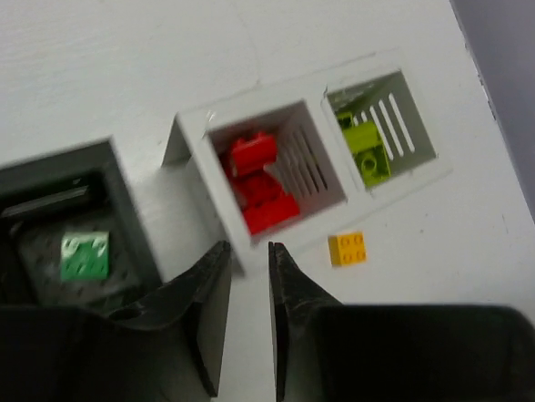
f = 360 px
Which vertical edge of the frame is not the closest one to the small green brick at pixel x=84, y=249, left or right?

Right.

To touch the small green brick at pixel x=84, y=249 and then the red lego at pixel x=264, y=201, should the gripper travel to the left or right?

Right.

